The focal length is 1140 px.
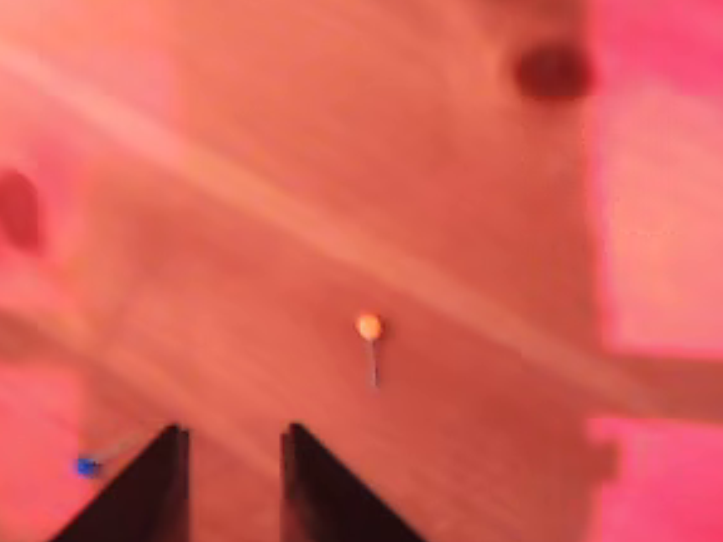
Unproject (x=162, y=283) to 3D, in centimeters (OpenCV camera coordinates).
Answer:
(-3.7, 0.2, 21.0)

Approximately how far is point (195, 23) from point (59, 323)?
0.062 m

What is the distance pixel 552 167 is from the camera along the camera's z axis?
19.8cm

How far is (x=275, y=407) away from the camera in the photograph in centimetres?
20.9

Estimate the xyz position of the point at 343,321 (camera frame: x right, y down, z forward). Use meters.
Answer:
(-0.003, 0.009, 0.206)

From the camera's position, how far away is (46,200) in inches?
8.29

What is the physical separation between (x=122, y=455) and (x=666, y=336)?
3.93 inches

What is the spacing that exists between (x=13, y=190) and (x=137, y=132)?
0.089 feet

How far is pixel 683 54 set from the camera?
19.4 centimetres

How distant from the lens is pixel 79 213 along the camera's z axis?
0.210m

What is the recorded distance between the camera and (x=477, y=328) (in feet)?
0.666

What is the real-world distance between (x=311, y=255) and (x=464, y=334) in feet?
0.099

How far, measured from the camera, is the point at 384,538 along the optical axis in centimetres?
10.4

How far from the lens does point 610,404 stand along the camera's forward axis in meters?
0.202

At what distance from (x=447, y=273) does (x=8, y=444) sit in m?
0.091

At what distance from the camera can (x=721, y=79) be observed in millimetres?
194

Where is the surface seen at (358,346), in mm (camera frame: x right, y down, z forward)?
(-1, 14, 206)

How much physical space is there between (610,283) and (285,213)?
0.057 metres
